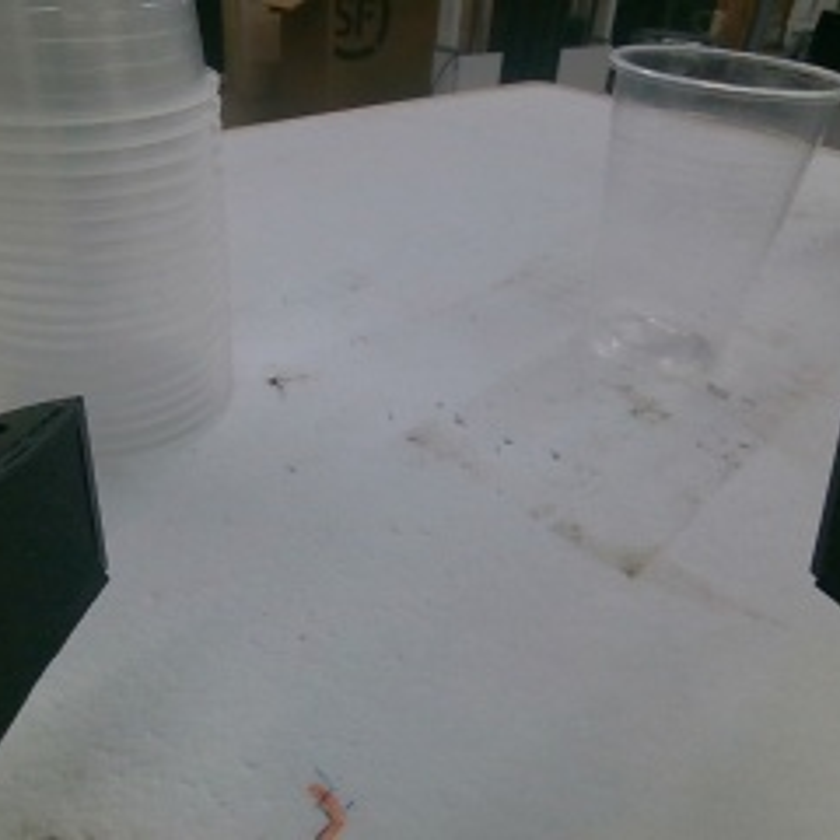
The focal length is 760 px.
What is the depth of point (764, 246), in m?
0.240
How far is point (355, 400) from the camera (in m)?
0.236
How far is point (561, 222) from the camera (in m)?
0.384
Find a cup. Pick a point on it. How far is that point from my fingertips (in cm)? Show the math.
Where the fingertips would meet: pixel (453, 470), depth ≈ 11.4 cm
Cup: pixel (719, 117), depth ≈ 20.9 cm
Forward = object depth - fingertip depth = 20.9 - 11.4 = 9.5 cm
Right of the fingertips ≈ 8.2 cm
Down from the fingertips ≈ -9.1 cm
Distance = sqrt(forward^2 + right^2 + down^2) = sqrt(9.5^2 + 8.2^2 + (-9.1)^2) = 15.5 cm
